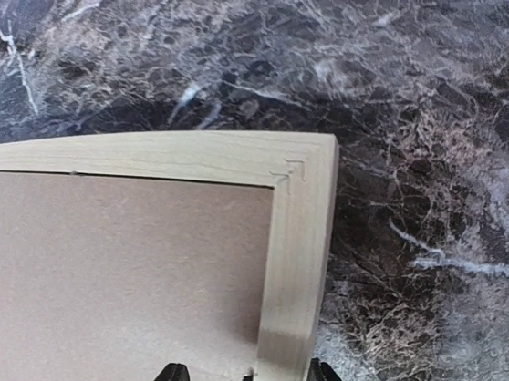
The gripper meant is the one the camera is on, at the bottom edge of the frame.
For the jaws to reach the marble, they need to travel 7 centimeters right, 9 centimeters up and 5 centimeters forward.
